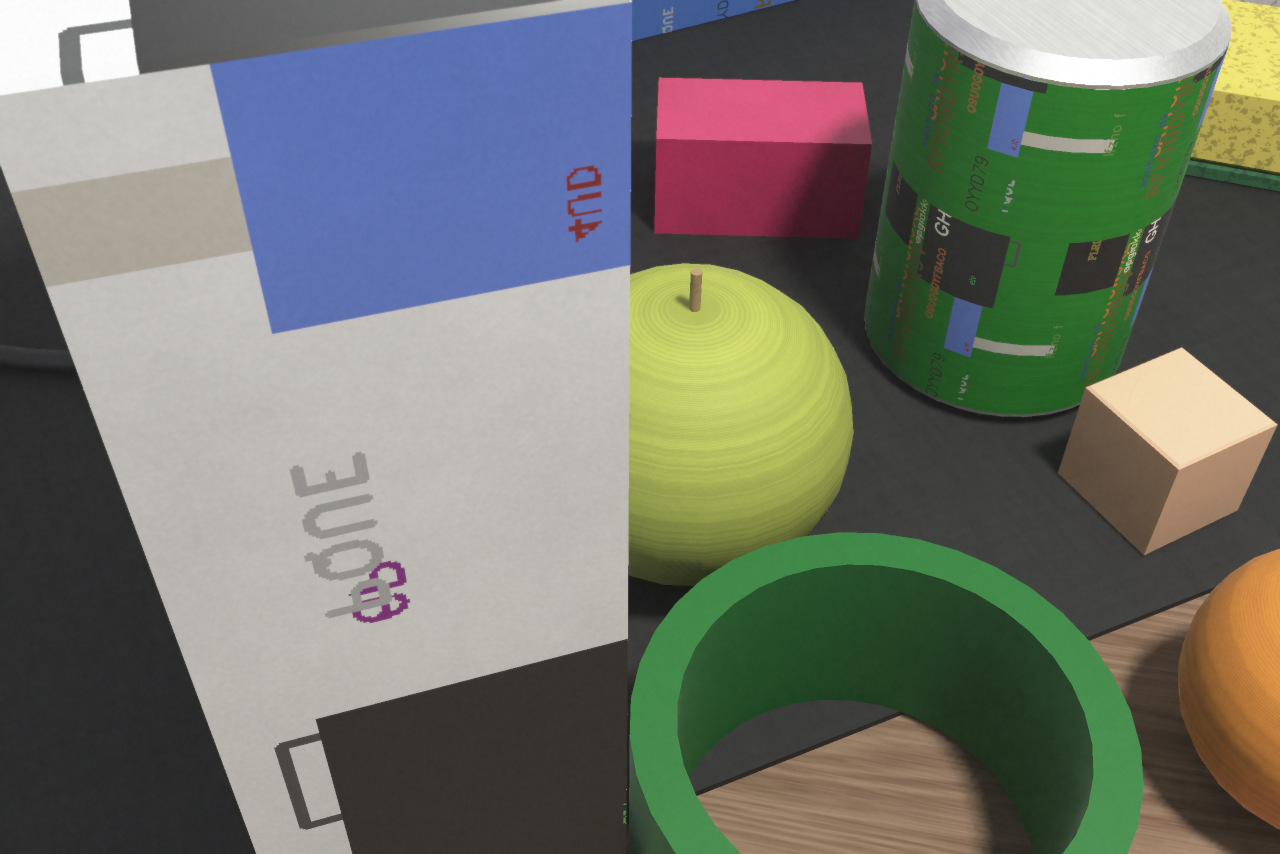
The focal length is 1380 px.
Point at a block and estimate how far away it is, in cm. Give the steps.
Pixel: (761, 158)
Endpoints: (656, 155), (869, 160)
Size in pixels = sqrt((869 - 656)**2 + (160 - 155)**2) = 213 px
Physical size ~ 6.5 cm
Distance = focal length * physical size / size in pixels = 1380 * 6.5 / 213 = 42.1 cm
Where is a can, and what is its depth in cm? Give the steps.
Pixel: (1033, 190)
Endpoints: (887, 173), (1169, 218)
Size in pixels = sqrt((1169 - 887)**2 + (218 - 173)**2) = 286 px
Physical size ~ 7.1 cm
Distance = focal length * physical size / size in pixels = 1380 * 7.1 / 286 = 34.3 cm
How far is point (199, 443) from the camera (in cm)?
15.3
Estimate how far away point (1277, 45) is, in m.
0.460
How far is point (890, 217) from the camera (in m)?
0.367
